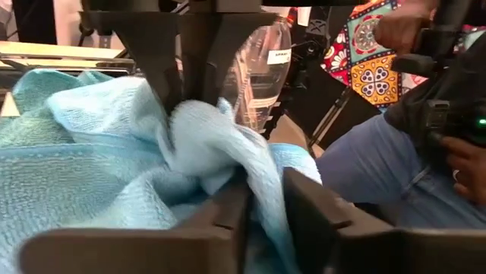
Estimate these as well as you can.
The turquoise towels near (92,159): offset from the fingertips, in the hand frame? Use a full sentence.
Answer: For the jaws to reach the turquoise towels near (92,159), they need to travel 9.3 cm to the left, 0.0 cm up and 2.4 cm forward.
